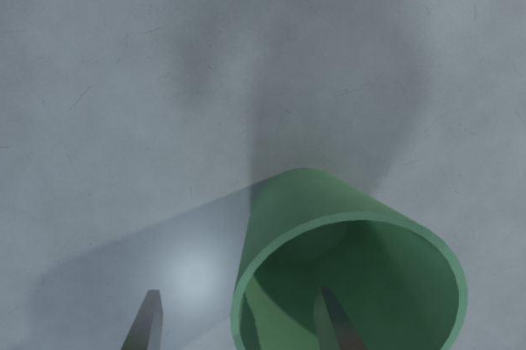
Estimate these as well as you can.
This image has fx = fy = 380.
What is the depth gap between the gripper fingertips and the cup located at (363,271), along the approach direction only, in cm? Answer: 4.3 cm
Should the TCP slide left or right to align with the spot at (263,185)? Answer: Right
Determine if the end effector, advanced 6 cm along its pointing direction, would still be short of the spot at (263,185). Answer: Yes
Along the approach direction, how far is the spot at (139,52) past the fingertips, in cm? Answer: 10.7 cm
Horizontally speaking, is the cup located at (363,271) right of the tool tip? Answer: Yes
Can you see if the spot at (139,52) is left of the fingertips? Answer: Yes
